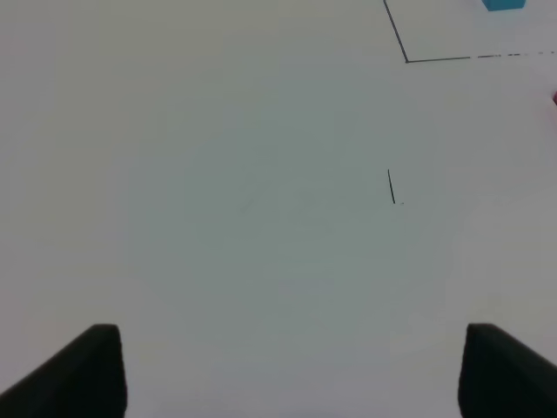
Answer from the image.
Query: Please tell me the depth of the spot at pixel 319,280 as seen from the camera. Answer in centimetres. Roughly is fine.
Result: 38 cm
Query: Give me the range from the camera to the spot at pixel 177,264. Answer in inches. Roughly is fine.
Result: 15 in
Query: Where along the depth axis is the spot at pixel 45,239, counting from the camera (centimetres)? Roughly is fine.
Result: 40 cm
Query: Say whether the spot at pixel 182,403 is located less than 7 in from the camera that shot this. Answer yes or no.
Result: No
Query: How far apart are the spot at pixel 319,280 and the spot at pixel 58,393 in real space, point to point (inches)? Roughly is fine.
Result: 12 in
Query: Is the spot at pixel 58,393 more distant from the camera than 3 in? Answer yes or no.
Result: Yes
